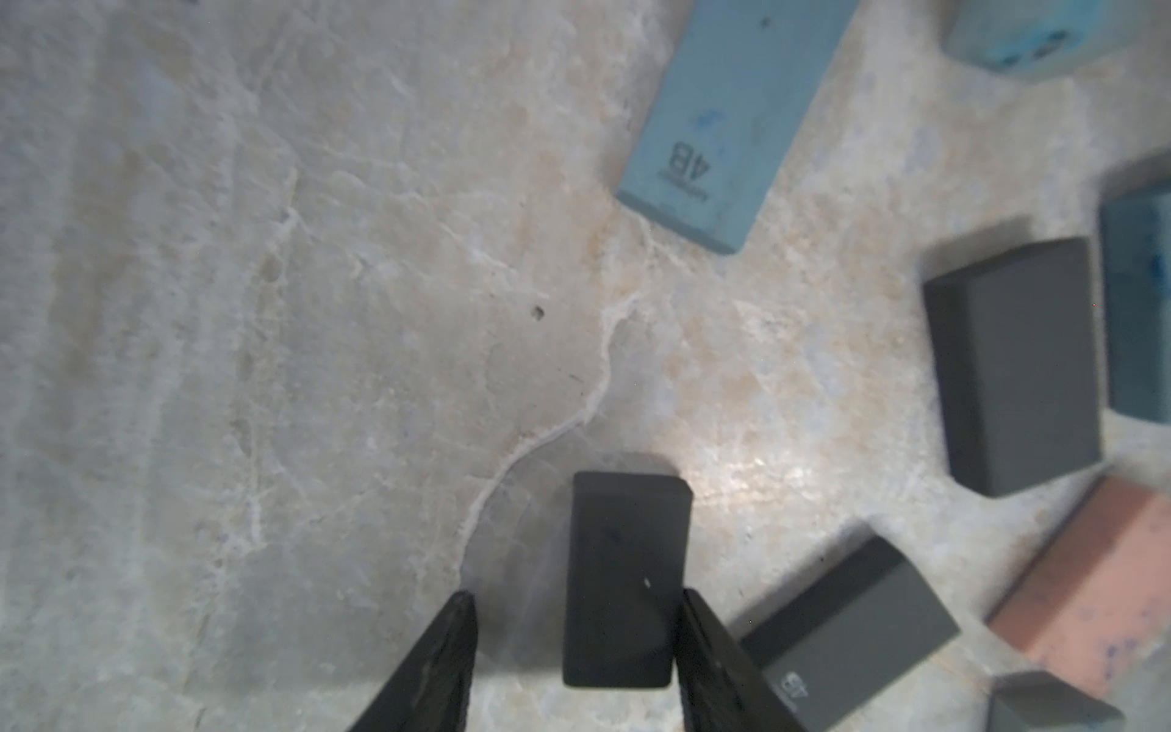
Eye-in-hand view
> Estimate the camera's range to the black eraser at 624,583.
8.5 cm or so.
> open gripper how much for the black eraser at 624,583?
The black eraser at 624,583: about 2.4 cm.
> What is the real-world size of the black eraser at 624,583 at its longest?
4.5 cm end to end.
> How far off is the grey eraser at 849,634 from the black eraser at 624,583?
My estimate is 5.2 cm.
